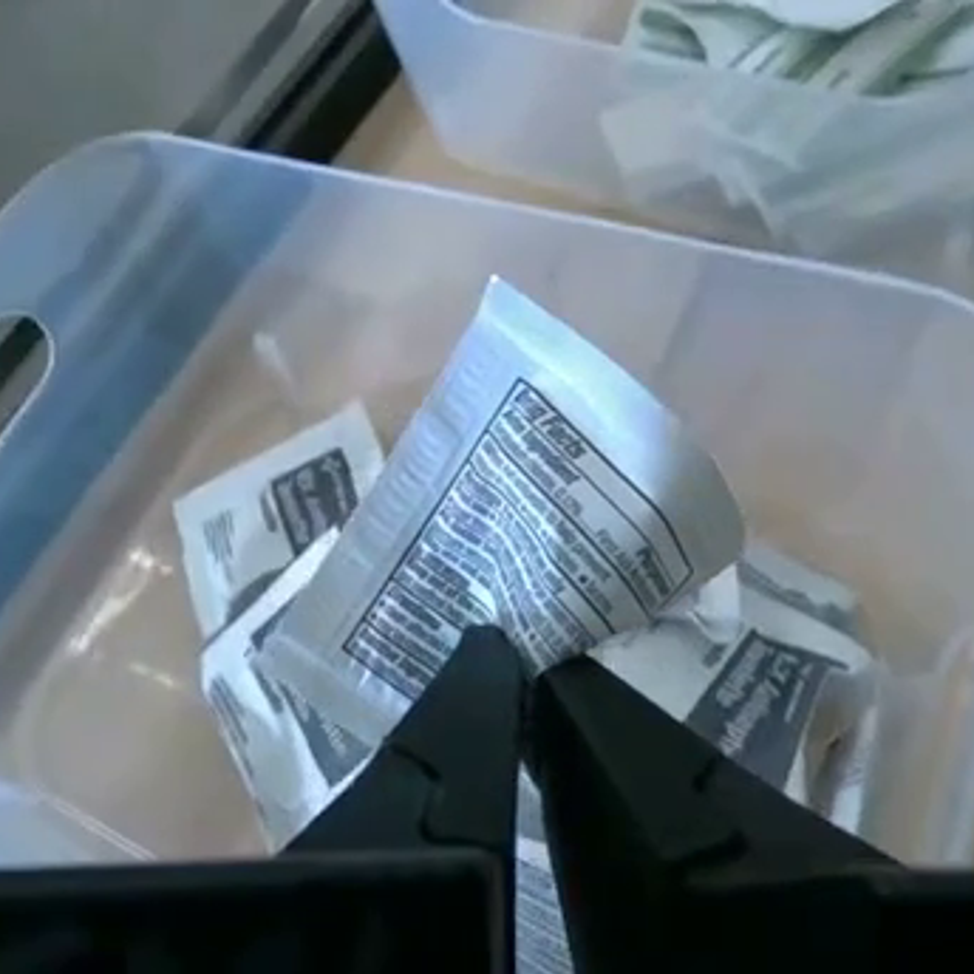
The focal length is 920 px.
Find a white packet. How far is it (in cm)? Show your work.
Position in the image: (284, 496)
Edge pixels: (187, 575), (367, 419)
Span in the image = √((367 − 187)² + (575 − 419)²) = 238 px
Real span ≈ 5.9 cm
Depth = focal length × real span ÷ span in the image = 920 × 5.9 ÷ 238 = 22.8 cm
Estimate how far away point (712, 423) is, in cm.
22.1
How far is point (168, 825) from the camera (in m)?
0.202
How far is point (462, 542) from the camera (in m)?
0.110
